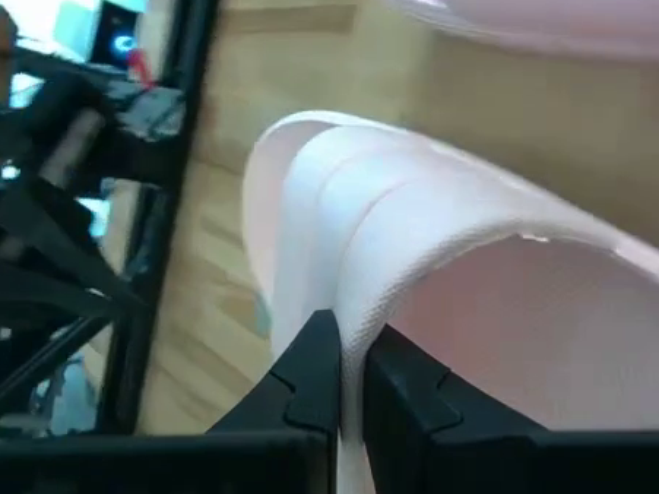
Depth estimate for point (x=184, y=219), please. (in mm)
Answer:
551 mm
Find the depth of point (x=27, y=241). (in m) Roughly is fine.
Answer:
0.22 m
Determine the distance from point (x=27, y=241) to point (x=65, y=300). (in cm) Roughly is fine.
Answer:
3 cm
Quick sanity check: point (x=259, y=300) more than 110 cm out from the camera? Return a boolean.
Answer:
false
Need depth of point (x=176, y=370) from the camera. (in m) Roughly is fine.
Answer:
0.55 m
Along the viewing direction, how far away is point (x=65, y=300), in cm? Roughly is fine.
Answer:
22 cm
